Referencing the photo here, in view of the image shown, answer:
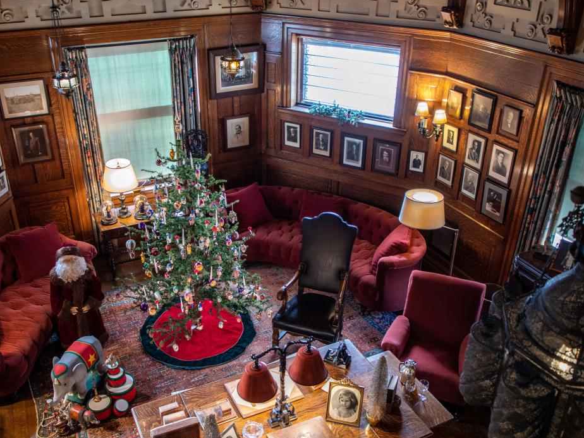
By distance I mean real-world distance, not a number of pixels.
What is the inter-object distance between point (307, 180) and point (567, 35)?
384 cm

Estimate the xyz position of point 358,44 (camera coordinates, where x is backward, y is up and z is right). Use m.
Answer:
(-6.90, 2.14, 0.81)

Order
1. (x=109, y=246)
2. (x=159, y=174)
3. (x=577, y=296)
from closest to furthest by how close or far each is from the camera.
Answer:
1. (x=577, y=296)
2. (x=159, y=174)
3. (x=109, y=246)

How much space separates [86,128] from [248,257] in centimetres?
255

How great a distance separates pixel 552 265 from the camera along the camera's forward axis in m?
5.20

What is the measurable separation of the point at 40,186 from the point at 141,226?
1.54m

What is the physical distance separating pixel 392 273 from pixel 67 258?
328 centimetres

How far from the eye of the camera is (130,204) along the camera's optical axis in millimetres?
7257

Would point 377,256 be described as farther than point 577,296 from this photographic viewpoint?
Yes

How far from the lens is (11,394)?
16.1 ft

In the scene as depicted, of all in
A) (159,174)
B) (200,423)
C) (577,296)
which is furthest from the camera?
(159,174)

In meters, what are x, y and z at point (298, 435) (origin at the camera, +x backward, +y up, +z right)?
(-3.43, -1.35, 0.04)

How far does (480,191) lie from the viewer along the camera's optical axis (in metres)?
6.14

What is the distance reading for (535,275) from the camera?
509 cm

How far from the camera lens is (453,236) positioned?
6.63 meters

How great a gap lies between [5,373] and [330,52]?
5.25 meters

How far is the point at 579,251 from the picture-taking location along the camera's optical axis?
1.46 metres

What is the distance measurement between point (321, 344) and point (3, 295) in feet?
10.8

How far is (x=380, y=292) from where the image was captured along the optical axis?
6020mm

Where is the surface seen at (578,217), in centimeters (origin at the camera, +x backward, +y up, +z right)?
(-153, 0, 77)

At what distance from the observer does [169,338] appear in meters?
5.67

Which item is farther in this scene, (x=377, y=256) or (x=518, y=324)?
(x=377, y=256)

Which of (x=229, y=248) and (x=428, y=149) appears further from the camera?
(x=428, y=149)
